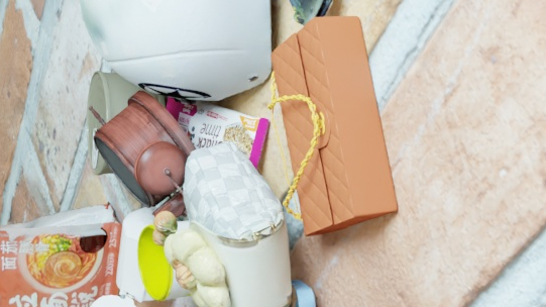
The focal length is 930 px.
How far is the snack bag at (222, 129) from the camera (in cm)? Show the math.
Edges: (166, 106), (268, 133)
Actual span ≈ 11.7 cm
Apparent span = sqrt((268 - 166)^2 + (133 - 106)^2) = 106 px
Distance from the camera = focal length * actual span / apparent span = 930 * 11.7 / 106 = 102.7 cm
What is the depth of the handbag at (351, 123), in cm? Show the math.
Edges: (310, 20), (352, 224)
Actual span ≈ 18.5 cm
Apparent span = sqrt((352 - 310)^2 + (224 - 20)^2) = 208 px
Distance from the camera = focal length * actual span / apparent span = 930 * 18.5 / 208 = 82.7 cm
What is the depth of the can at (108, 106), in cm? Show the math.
Edges: (128, 80), (93, 171)
Actual span ≈ 12.1 cm
Apparent span = sqrt((128 - 93)^2 + (171 - 80)^2) = 97 px
Distance from the camera = focal length * actual span / apparent span = 930 * 12.1 / 97 = 116.0 cm
